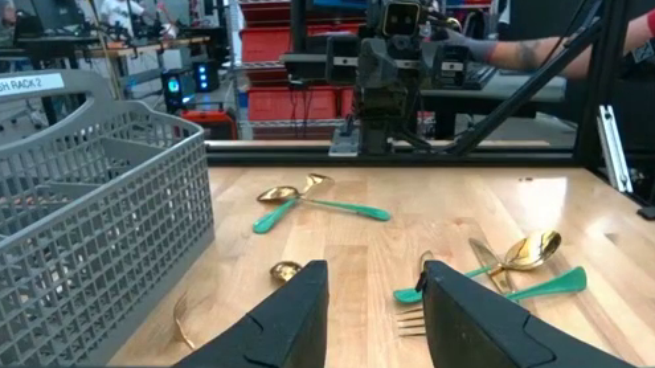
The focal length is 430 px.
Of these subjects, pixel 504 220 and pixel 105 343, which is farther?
pixel 504 220

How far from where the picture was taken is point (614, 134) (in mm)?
682

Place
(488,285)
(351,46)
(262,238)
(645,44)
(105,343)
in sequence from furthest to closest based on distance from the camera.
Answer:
(645,44) > (351,46) > (262,238) > (488,285) > (105,343)

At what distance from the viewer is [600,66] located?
682mm

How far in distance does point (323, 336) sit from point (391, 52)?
0.534 meters

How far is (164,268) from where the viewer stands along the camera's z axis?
1.339ft

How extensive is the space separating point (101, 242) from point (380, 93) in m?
0.490

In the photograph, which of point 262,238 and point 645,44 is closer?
point 262,238

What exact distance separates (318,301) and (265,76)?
2.716m

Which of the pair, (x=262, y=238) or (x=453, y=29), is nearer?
(x=262, y=238)

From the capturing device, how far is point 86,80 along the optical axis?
0.429m

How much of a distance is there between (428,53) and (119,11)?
4.309 meters

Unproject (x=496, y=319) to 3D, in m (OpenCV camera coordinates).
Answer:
(0.029, 0.023, 0.071)

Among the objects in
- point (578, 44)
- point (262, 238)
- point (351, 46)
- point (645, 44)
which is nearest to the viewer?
point (262, 238)

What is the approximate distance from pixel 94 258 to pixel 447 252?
34.1 centimetres

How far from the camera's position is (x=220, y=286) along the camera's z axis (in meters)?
0.420

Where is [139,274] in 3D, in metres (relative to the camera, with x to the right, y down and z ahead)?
(-0.161, 0.078, 0.367)

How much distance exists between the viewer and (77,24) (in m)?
3.657

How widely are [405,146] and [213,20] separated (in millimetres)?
4482

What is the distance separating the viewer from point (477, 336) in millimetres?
71

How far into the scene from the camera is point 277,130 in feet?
8.770

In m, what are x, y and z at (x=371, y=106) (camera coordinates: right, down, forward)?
(0.073, -0.128, 0.717)

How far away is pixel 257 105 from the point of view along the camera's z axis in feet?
8.853
